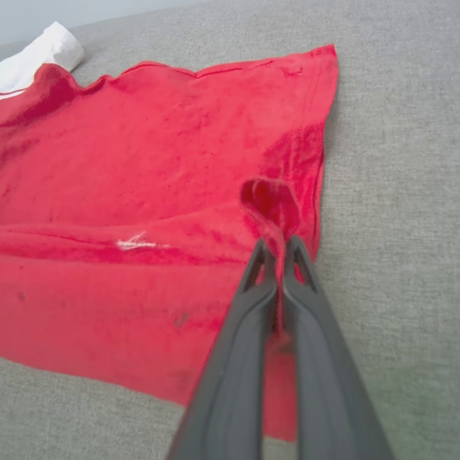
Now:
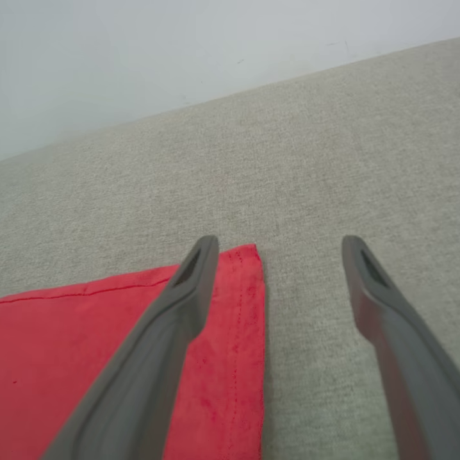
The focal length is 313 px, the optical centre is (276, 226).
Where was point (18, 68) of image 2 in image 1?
out of view
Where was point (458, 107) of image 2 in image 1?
out of view
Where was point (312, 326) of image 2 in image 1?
[409, 234]
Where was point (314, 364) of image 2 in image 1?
[406, 267]
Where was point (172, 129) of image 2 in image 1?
[268, 14]
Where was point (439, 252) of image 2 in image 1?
out of view
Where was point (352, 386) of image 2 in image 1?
[440, 292]
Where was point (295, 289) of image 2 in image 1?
[395, 197]
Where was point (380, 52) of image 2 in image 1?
out of view
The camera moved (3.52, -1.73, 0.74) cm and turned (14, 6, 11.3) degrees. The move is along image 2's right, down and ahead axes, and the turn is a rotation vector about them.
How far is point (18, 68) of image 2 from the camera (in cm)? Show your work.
Match in image 1: out of view, so can't triangulate
Depth by eye ≈ 45.8 cm
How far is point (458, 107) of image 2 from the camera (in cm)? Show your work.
Match in image 1: out of view, so can't triangulate
Depth by eye ≈ 23.5 cm
